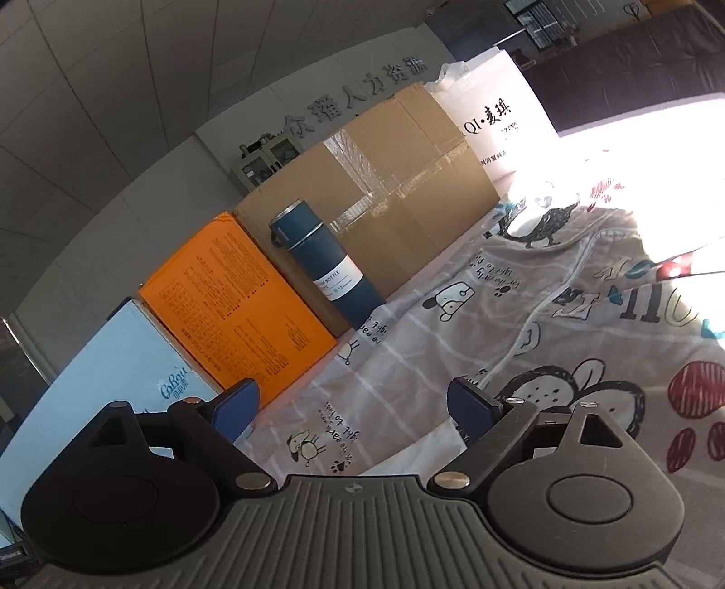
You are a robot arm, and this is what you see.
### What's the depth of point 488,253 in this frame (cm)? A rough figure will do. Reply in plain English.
As far as I can tell, point 488,253 is 42 cm from the camera.

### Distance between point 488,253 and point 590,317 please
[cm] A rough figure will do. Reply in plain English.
Going straight from point 488,253 to point 590,317 covers 21 cm.

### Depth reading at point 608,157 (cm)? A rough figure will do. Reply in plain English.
The distance between the camera and point 608,157 comes out to 37 cm.

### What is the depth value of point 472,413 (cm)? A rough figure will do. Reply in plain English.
The depth at point 472,413 is 10 cm.

